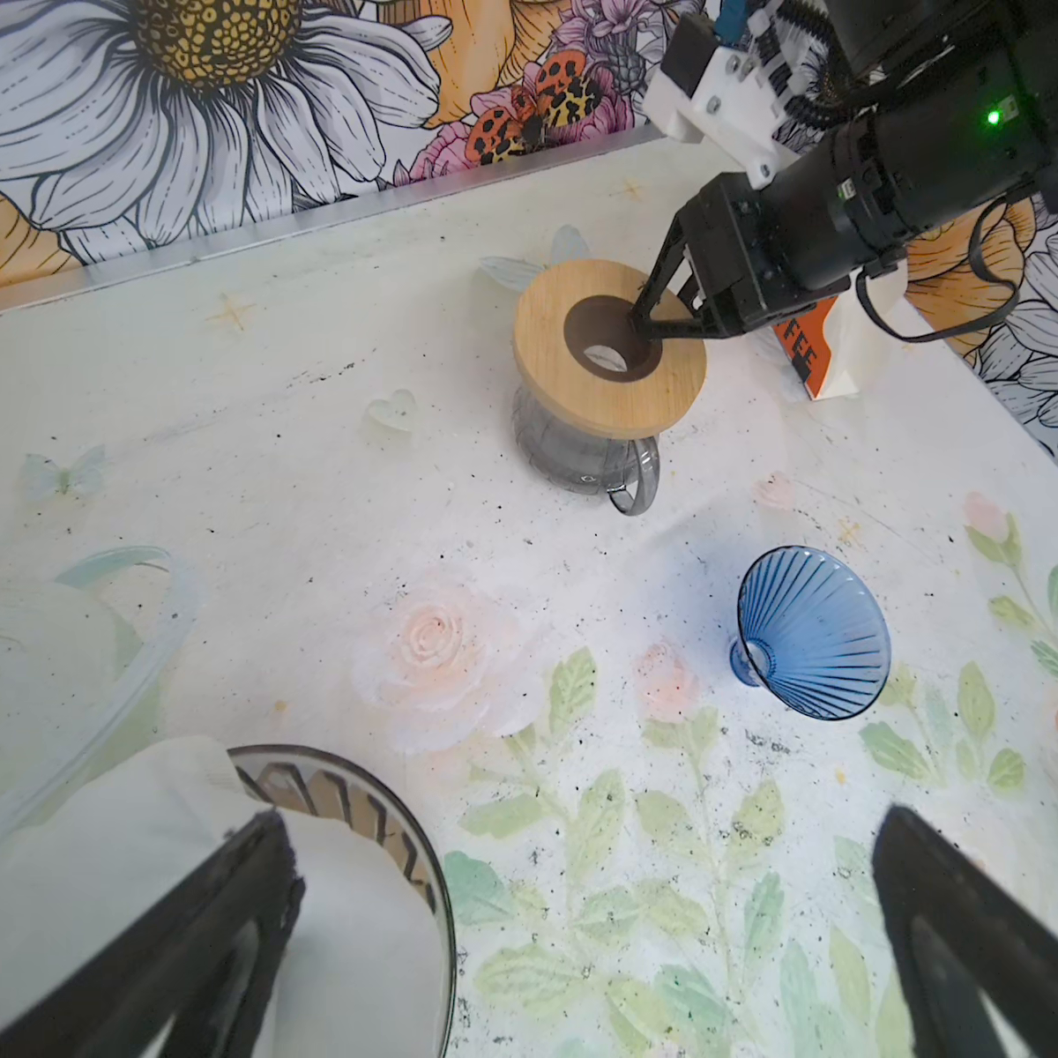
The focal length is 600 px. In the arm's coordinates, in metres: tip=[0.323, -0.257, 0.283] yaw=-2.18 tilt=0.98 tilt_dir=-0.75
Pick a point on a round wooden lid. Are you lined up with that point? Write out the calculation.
Round wooden lid: at (576, 302)
Going straight down, the gripper lands at: (480, 857)
Gap right in the image ≈ 0.027 m
Gap up in the image ≈ 0.267 m
Image right, in the arm's axes = (cos(yaw), sin(yaw)) = (cos(-2.18), sin(-2.18)) = (-0.572, -0.820)
Image up, in the arm's axes = (-sin(yaw), cos(yaw)) = (0.820, -0.572)
Move = gap right · image right + gap up · image up = 0.027 · (-0.572, -0.820) + 0.267 · (0.820, -0.572) = (0.203, -0.175) m
New position = tip + move = (0.323, -0.257) + (0.203, -0.175) = (0.526, -0.432) m
Length of the move = √(0.203² + (-0.175)²) = 0.268 m
Lined up (within 0.02 m)? 0.268 ≥ 0.02, so no
